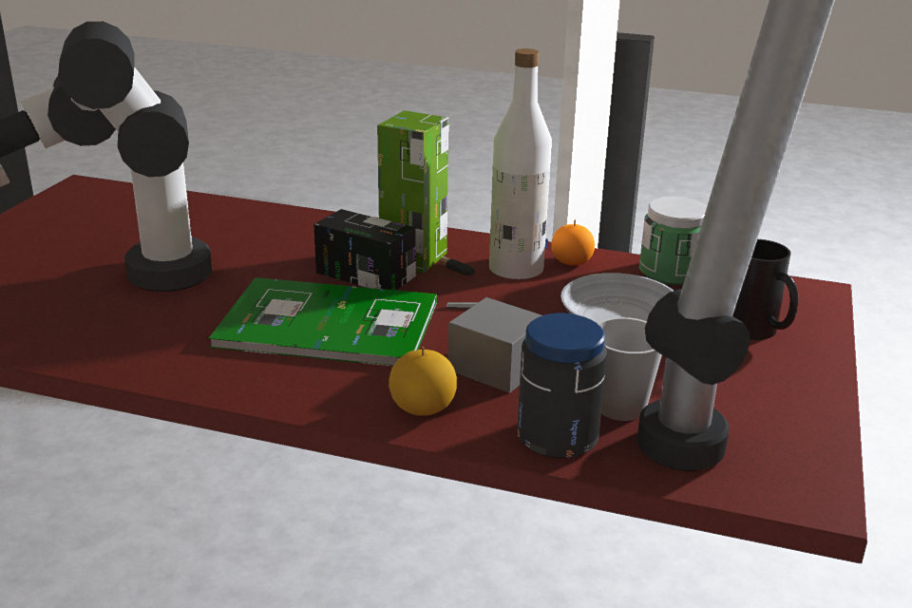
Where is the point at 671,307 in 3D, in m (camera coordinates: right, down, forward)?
(0.208, 0.003, 1.002)

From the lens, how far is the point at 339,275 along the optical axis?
139.5 cm

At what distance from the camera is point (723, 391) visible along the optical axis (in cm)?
116.7

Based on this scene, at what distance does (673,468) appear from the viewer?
1034 mm

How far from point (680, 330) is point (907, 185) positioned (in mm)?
3799

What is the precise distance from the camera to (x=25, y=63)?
19.078ft

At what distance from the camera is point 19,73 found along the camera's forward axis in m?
5.623

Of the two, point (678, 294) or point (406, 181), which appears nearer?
point (678, 294)

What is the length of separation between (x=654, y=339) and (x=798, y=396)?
24.8 centimetres

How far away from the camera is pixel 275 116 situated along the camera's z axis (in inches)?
198.19

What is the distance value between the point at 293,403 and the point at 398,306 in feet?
0.760

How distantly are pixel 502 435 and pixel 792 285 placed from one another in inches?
15.90

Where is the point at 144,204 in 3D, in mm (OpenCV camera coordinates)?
(-398, -127, 1326)

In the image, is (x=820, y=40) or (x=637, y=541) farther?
(x=637, y=541)

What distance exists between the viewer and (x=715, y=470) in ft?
3.398

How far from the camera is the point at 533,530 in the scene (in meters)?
2.350

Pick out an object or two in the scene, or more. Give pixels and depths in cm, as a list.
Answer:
- box [489, 343]: 114.4 cm
- plug [457, 266]: 142.1 cm

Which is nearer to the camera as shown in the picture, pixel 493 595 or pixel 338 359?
pixel 338 359
